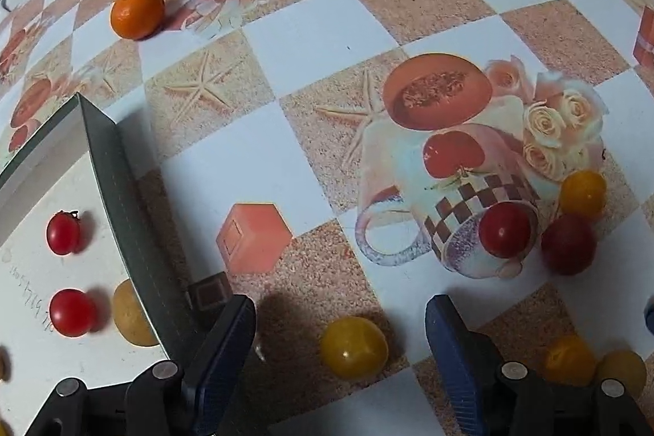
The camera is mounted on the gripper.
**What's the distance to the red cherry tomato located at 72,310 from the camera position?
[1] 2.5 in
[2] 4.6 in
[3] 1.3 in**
2

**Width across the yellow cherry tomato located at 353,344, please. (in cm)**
2.2 cm

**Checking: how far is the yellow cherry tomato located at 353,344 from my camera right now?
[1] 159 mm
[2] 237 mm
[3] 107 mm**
3

